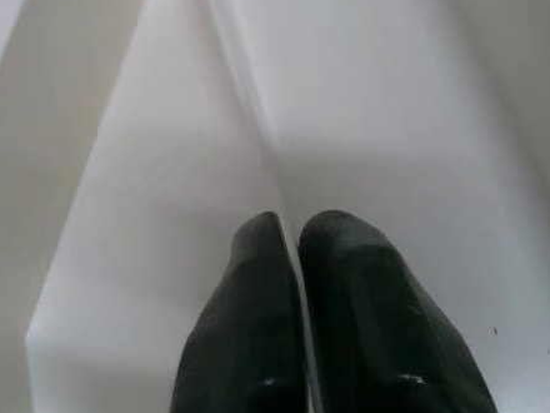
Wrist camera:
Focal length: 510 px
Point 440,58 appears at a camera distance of 12.6 cm.
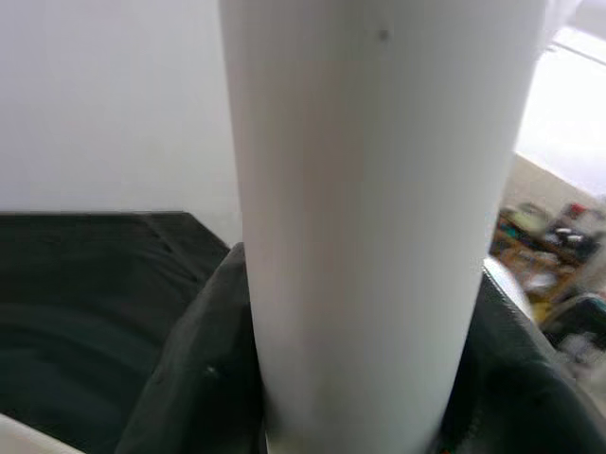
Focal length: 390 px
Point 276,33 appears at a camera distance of 4.5 cm.
